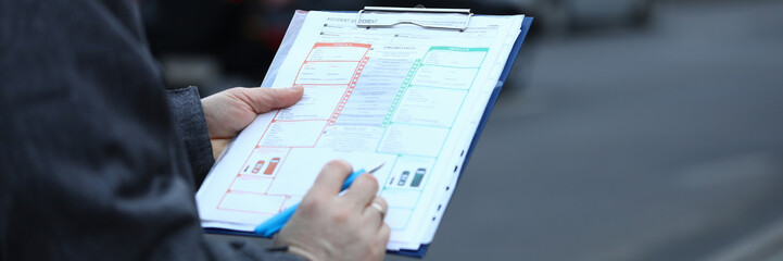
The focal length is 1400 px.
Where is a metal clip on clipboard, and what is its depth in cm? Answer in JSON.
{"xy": [414, 22], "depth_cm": 131.5}
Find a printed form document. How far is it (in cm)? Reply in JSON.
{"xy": [365, 115], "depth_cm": 122.9}
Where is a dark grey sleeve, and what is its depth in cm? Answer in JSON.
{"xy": [192, 129], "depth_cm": 126.8}
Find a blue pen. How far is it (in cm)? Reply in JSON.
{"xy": [288, 212], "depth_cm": 112.6}
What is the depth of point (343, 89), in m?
1.277
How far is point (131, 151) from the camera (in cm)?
94.0
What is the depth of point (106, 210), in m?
0.925
